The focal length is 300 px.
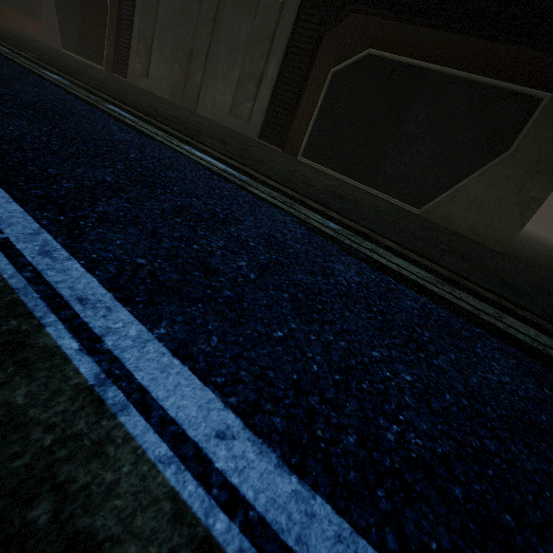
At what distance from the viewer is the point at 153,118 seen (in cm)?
645

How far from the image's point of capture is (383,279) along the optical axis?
2.99 m

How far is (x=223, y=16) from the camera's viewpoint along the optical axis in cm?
1024

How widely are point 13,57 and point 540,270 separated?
1366 centimetres

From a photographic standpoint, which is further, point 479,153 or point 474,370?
point 479,153

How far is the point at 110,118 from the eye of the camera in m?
5.05

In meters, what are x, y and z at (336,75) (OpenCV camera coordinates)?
(1.71, -5.80, 8.81)

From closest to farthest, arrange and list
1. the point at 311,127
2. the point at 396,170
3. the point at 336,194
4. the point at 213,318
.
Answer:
the point at 213,318 → the point at 336,194 → the point at 396,170 → the point at 311,127

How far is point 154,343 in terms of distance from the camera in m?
1.26

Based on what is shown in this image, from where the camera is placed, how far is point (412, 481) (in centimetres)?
116

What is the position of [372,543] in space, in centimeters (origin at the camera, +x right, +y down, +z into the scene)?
(29, 80, 92)

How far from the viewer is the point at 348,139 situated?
9008mm

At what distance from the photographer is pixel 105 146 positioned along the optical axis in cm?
350

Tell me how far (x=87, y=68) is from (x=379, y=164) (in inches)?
461

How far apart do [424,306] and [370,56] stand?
8376mm

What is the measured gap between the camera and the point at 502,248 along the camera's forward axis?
7623 millimetres

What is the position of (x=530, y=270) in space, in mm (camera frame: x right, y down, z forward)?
(5409, -121, 6678)

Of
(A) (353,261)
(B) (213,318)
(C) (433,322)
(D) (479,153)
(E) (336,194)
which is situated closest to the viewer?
(B) (213,318)

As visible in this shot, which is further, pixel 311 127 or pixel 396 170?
pixel 311 127

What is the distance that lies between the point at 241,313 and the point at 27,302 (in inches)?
37.3

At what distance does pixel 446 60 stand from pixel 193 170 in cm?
725

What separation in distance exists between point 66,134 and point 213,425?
3.82 m

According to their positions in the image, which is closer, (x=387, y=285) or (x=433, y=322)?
(x=433, y=322)
